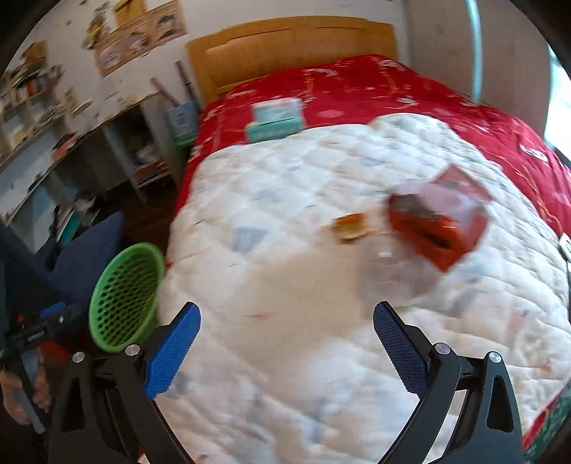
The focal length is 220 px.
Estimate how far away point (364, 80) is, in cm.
107.6
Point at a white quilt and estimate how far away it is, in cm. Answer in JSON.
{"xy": [286, 285], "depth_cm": 22.9}
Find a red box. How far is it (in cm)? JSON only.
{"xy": [439, 221], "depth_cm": 14.1}
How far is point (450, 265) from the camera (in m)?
0.153
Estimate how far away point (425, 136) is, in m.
0.461
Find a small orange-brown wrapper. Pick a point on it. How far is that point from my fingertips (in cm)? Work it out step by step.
Where the fingertips would meet: at (286, 303), depth ≈ 12.9 cm
Small orange-brown wrapper: at (352, 226), depth ≈ 27.2 cm
Forward = object depth - fingertip depth = 27.2 - 12.9 = 14.3 cm
Right of the fingertips ≈ 8.5 cm
Down from the fingertips ≈ -5.7 cm
Distance = sqrt(forward^2 + right^2 + down^2) = sqrt(14.3^2 + 8.5^2 + (-5.7)^2) = 17.6 cm
